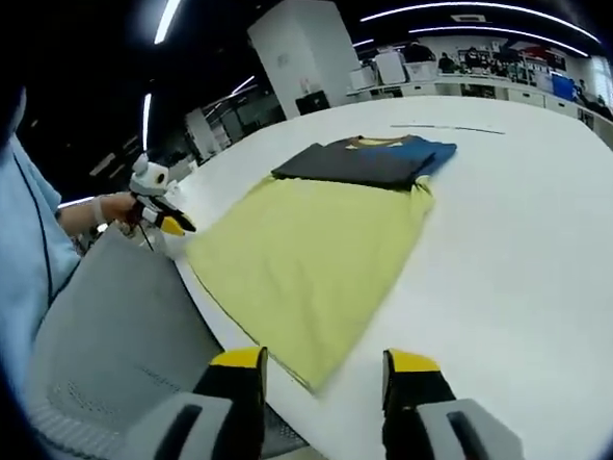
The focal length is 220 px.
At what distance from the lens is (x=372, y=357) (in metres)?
0.121

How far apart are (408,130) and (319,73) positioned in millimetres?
2612

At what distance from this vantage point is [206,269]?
0.971 ft

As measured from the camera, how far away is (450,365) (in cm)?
9.1

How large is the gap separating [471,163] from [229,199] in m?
0.476

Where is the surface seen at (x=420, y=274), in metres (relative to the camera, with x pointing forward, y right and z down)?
(0.149, 0.087, 0.033)

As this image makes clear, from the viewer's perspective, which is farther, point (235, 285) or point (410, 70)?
point (410, 70)

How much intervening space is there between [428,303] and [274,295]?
0.136 metres

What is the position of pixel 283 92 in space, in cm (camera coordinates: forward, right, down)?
(288.8, -38.8, -212.4)

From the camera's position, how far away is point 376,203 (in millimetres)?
235

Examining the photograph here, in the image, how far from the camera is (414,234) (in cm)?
18.0

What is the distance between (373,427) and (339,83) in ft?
10.632

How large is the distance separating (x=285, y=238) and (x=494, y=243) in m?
0.221

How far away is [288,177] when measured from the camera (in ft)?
1.336

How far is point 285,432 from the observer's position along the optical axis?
101 mm

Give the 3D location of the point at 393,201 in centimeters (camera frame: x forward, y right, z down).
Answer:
(22.5, 9.4, -3.2)

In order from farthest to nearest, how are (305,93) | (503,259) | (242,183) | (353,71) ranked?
1. (305,93)
2. (353,71)
3. (242,183)
4. (503,259)

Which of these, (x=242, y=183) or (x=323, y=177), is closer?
(x=323, y=177)

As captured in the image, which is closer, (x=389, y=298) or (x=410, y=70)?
(x=389, y=298)

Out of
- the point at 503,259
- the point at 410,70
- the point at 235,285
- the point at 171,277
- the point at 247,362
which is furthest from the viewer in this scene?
the point at 410,70

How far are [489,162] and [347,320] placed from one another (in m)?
0.285

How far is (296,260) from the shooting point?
0.729ft

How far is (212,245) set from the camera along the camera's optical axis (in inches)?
13.52
